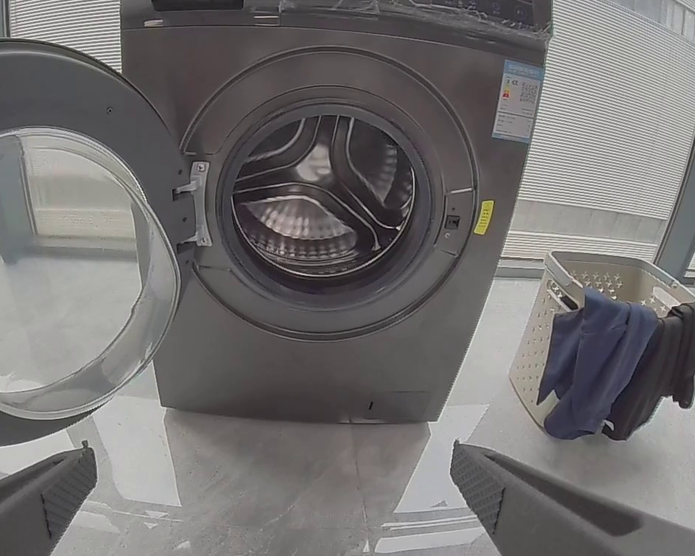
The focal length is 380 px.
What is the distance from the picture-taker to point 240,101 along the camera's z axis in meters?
0.47

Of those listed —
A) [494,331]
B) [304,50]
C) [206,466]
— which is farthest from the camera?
[494,331]

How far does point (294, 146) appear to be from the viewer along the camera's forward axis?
0.78 meters

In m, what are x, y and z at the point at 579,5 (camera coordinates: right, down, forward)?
(0.919, -0.981, 1.159)

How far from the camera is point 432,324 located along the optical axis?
689 millimetres

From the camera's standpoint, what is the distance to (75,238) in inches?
12.69

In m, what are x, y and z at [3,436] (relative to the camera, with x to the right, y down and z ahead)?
(-0.383, 0.194, 0.310)

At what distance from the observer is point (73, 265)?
0.33 meters

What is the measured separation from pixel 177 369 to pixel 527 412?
827mm

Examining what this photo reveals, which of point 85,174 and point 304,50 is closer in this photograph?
point 85,174

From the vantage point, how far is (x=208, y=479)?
632mm

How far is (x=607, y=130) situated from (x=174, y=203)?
5.661 ft

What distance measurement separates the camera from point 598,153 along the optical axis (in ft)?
4.84

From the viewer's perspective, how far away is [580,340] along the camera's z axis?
71.4 centimetres

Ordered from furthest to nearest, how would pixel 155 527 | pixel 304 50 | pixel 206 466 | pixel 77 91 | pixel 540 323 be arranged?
1. pixel 540 323
2. pixel 206 466
3. pixel 155 527
4. pixel 304 50
5. pixel 77 91

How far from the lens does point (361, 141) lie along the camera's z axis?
0.80 m

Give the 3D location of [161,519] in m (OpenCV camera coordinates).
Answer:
(-0.298, 0.422, 0.541)

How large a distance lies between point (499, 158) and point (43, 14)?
144.6cm

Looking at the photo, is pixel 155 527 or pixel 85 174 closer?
pixel 85 174

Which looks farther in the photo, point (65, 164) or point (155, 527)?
point (155, 527)

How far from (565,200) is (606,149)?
0.945ft

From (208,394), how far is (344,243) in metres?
0.46

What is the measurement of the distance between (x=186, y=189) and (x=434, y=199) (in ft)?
1.20
